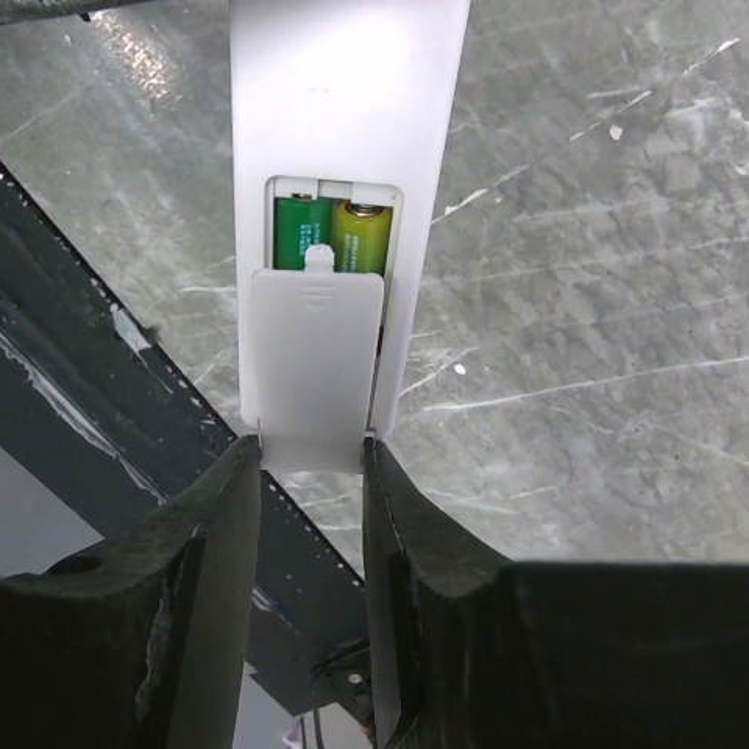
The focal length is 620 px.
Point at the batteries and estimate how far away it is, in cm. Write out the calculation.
Position in the image: (295, 228)
Edge pixels: (273, 230), (329, 234)
Size in pixels = √((329 - 273)² + (234 - 230)²) = 56 px
True size ≈ 1.1 cm
Depth = focal length · true size / size in pixels = 620 · 1.1 / 56 = 12.2 cm
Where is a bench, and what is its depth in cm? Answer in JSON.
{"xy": [601, 234], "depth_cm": 31.7}
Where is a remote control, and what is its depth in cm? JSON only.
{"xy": [348, 94], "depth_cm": 10.9}
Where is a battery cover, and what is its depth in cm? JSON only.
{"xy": [312, 351], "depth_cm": 13.7}
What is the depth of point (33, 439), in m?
0.364
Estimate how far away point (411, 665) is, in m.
0.057
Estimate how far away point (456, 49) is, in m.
0.105
